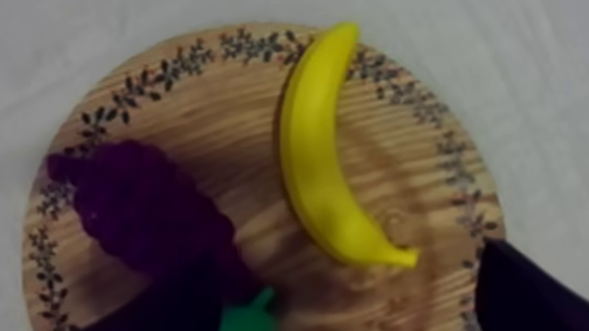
Operator: How far is the point at column 34, row 76 from me, looking through this camera?
Robot: About 348 millimetres
Operator: How far away from the viewer does the point at column 203, row 163 sit?
Robot: About 317 millimetres
Operator: What depth would a depth sensor at the camera report for the point at column 3, row 4?
Robot: About 357 millimetres
Operator: Compute the depth of the point at column 376, row 267 in camera coordinates.
Robot: About 322 millimetres
